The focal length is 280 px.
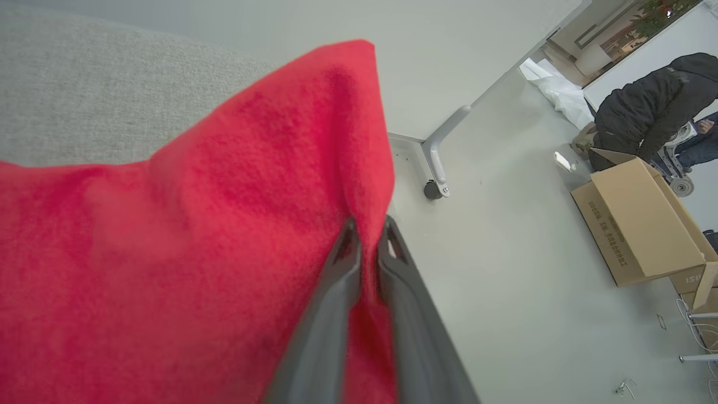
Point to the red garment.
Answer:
(197, 235)

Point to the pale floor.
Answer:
(504, 252)

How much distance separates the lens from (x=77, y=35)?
18.0 cm

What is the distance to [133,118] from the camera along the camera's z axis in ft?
0.56

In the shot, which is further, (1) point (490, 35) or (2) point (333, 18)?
(1) point (490, 35)

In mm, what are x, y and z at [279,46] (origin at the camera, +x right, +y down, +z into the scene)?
(-151, -297, 526)

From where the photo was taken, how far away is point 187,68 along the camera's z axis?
214 mm

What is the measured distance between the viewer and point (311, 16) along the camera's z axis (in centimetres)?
49.6

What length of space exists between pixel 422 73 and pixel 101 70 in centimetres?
62.1

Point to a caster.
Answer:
[434,187]

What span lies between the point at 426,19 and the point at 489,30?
16.1 cm

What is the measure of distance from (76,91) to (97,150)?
46 mm

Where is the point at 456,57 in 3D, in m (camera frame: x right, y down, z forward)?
(0.229, -0.333, 0.635)

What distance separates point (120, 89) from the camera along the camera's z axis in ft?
0.58

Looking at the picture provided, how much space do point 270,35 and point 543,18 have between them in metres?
0.59

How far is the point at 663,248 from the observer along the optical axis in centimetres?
91.9

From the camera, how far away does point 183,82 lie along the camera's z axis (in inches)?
8.04

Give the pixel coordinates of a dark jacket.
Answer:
(645,111)

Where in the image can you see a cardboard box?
[640, 219]

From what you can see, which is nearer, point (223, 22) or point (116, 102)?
point (116, 102)

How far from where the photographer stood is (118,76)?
0.591ft
